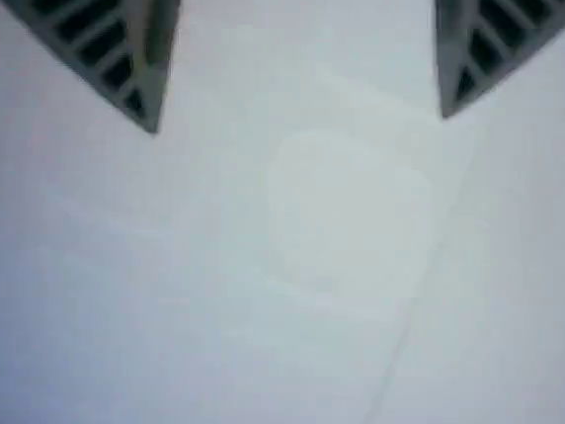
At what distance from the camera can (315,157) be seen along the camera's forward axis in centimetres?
31.1

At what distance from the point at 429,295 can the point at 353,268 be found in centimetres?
4.9

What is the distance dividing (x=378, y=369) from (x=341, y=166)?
13.2 centimetres

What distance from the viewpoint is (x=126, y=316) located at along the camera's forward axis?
0.280 metres

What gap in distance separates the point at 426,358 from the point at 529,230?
0.108m

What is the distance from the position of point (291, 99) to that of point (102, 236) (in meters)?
0.160

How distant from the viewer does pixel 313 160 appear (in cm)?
31.0

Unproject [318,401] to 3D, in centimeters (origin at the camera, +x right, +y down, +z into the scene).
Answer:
(2.1, 11.0, 26.3)

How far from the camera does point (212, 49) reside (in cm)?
31.4

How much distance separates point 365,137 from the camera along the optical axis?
1.033 feet

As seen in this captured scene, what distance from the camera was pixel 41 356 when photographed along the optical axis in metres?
0.274

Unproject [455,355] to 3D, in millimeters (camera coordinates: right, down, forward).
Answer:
(103, 85, 268)

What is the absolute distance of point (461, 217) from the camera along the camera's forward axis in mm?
294

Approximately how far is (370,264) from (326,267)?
29 mm

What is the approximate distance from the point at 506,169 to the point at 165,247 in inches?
9.24

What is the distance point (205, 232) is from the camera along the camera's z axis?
29.6 cm

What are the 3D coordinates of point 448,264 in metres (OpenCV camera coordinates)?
(0.106, 0.033, 0.285)

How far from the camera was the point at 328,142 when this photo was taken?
1.032 feet
